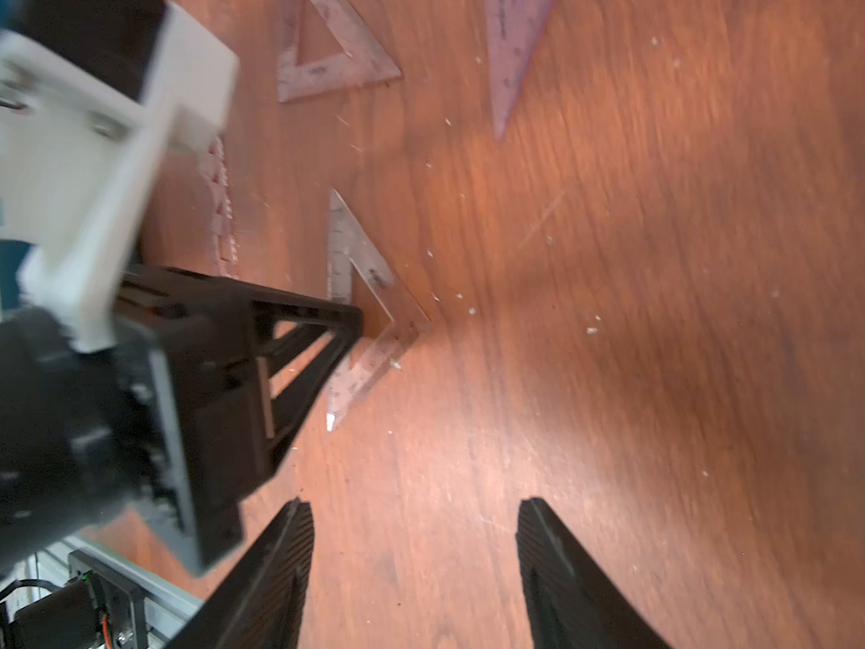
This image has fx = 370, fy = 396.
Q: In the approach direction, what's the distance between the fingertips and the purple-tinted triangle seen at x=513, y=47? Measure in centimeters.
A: 9.6
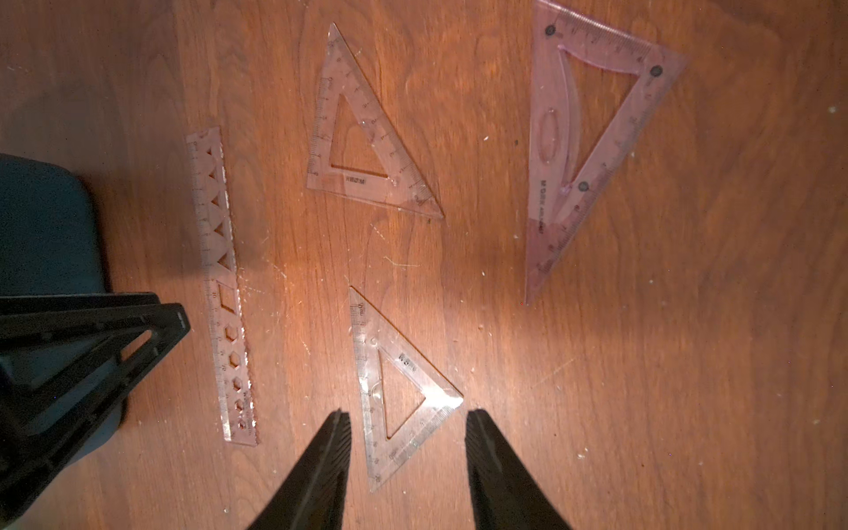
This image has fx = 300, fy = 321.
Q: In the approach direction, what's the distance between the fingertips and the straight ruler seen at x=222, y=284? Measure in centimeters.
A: 11.2
